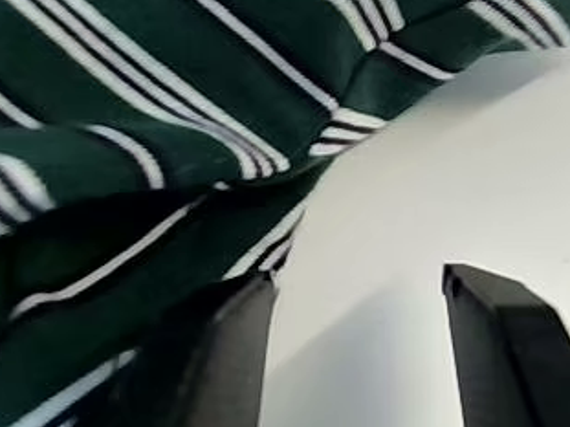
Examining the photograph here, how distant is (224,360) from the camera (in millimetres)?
76

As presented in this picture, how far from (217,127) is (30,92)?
0.126ft

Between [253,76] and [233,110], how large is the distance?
10 millimetres

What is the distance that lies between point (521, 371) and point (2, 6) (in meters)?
0.130

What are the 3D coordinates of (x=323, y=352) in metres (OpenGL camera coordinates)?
(0.008, -0.030, -0.118)

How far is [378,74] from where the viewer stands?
0.141 metres

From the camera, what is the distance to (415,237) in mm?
138

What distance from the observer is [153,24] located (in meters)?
0.137

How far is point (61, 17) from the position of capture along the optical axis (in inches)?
5.33

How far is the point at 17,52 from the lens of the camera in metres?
0.131

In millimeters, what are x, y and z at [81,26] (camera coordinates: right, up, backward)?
(-45, 42, -135)

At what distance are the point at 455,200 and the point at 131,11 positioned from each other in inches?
3.64

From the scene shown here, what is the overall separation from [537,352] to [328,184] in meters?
0.082

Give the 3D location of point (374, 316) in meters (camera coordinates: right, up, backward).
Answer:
(0.020, -0.023, -0.125)

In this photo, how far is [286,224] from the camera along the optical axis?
125 mm

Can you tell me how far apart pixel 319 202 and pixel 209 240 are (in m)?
0.032

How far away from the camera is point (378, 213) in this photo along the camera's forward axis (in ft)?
0.456

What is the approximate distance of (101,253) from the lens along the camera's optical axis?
0.371ft
